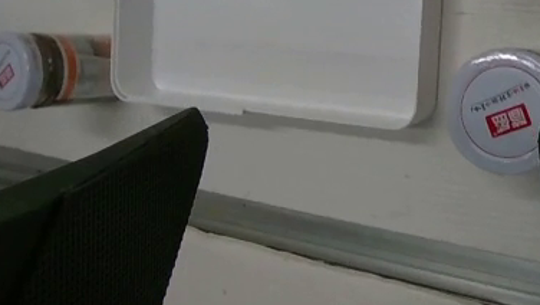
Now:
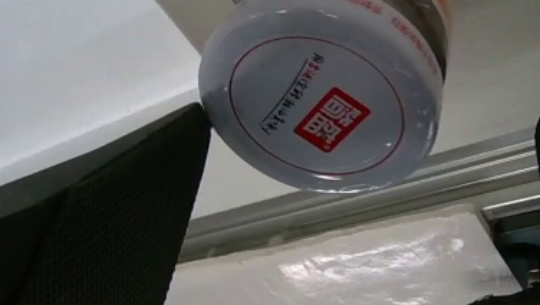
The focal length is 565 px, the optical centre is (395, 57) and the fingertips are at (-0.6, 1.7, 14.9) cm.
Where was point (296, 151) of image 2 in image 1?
[478, 129]
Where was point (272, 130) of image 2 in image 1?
[475, 111]
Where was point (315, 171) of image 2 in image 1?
[477, 145]
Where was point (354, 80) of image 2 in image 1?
[533, 105]
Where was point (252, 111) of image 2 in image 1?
[473, 96]
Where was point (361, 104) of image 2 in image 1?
[529, 119]
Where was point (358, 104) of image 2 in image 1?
[528, 118]
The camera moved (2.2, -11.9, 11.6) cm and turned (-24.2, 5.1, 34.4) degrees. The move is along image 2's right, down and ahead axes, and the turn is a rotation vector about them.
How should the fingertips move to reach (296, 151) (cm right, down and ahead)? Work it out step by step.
In image 1: (478, 129)
Lens distortion: small
Without the rotation = (478, 129) rotated by (24.2, -5.1, -34.4) degrees = (387, -148)
Disparity in y = -148 - 151 = -299 px
Pixels from centre = -148 - 57 = -205 px
Depth = (focal length × move down - pixels from centre × move ahead) / disparity = (565 × (-11.9) - (-205) × 11.6) / (-299) = (-6723.5 - (-2378)) / (-299) = -4345.5 / (-299) = 14.5 cm
Right of the camera = (x - centre x) × depth / focal length = (296 - 395) × 14.5 / 565 = -2.5 cm
Down from the camera = (y - centre y) × depth / focal length = (151 - 57) × 14.5 / 565 = 2.4 cm
Offset = (right, down, depth) - fingertips = (-2.5, 2.4, 14.5) - (-0.6, 1.7, 14.9) = (-1.9, 0.7, -0.4) cm
Between the fingers? yes
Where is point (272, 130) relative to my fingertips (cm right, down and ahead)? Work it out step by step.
In image 1: (475, 111)
Lens distortion: small
Without the rotation = (475, 111) rotated by (24.2, -5.1, -34.4) degrees = (374, -163)
Disparity in y = -163 - 130 = -293 px
Pixels from centre = -163 - 57 = -220 px
Depth = (focal length × move down - pixels from centre × move ahead) / disparity = (565 × (-11.9) - (-220) × 11.6) / (-293) = (-6723.5 - (-2552)) / (-293) = -4171.5 / (-293) = 14.2 cm
Right of the camera = (x - centre x) × depth / focal length = (272 - 395) × 14.2 / 565 = -3.1 cm
Down from the camera = (y - centre y) × depth / focal length = (130 - 57) × 14.2 / 565 = 1.8 cm
Offset = (right, down, depth) - fingertips = (-3.1, 1.8, 14.2) - (-0.6, 1.7, 14.9) = (-2.5, 0.1, -0.7) cm
Between the fingers? maybe
